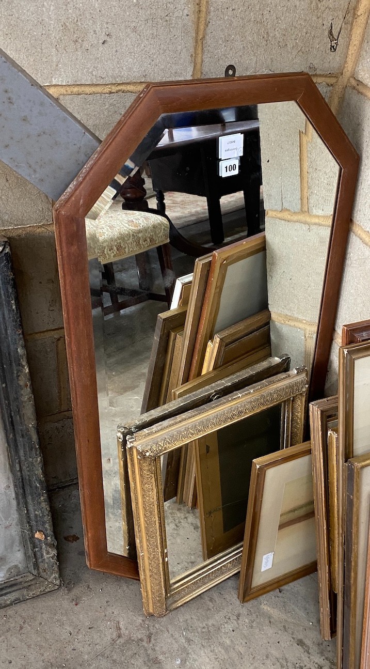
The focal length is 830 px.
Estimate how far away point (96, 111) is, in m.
1.538
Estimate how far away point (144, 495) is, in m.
1.592
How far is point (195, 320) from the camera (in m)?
1.658
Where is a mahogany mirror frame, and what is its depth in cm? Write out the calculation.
Location: (77, 258)
Edge pixels: (90, 566), (261, 77)
Apparent span = sqrt((261 - 90)**2 + (566 - 77)**2) = 518 px
Actual span ~ 92.0 cm
Depth = focal length * actual span / apparent span = 830 * 92.0 / 518 = 147.4 cm
